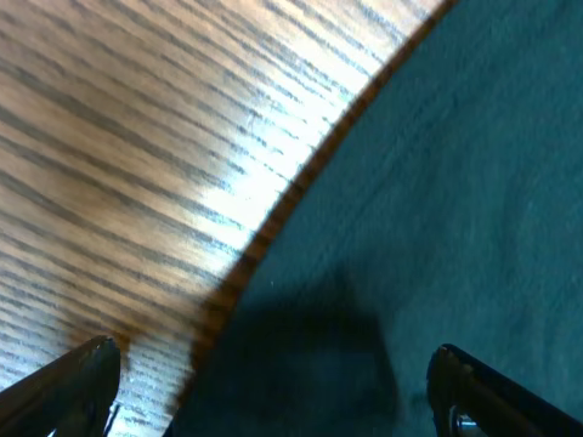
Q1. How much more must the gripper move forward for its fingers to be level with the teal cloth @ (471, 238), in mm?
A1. 32

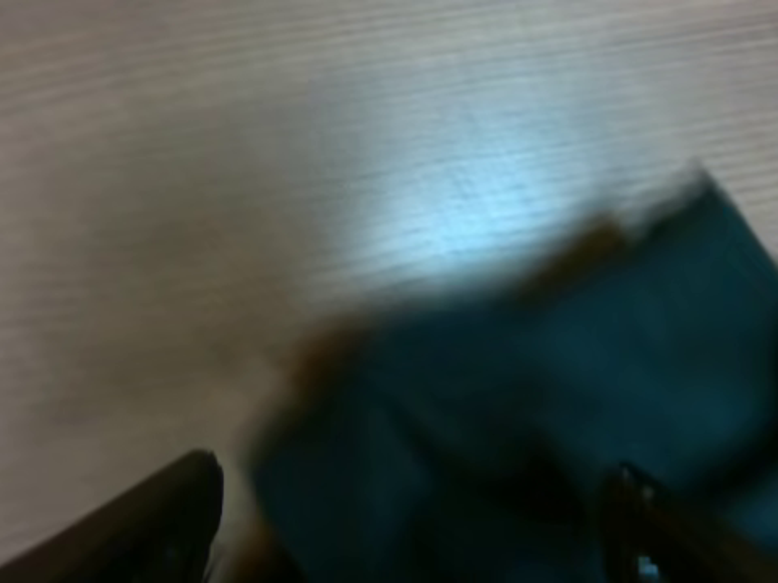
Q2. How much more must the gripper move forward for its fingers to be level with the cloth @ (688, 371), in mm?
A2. 82

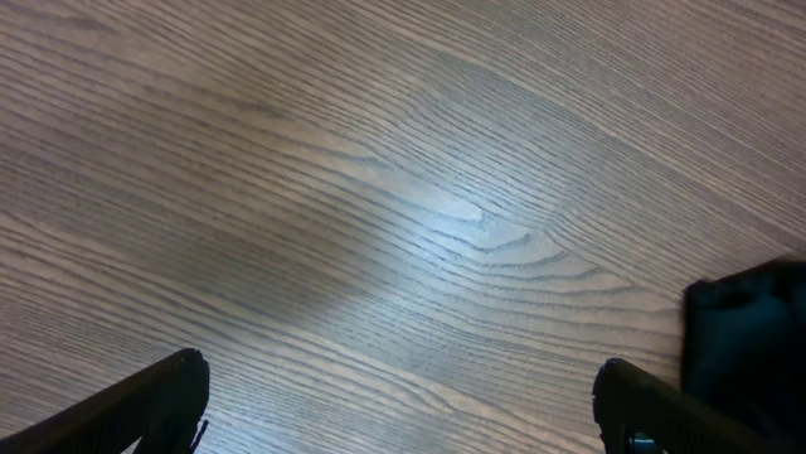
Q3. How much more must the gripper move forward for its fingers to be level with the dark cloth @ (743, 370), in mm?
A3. 168

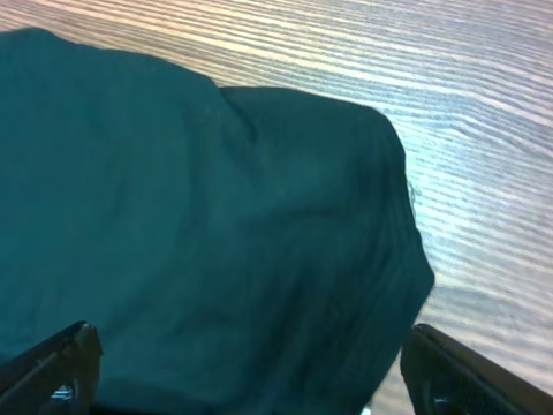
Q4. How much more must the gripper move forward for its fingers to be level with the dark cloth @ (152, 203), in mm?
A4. 146

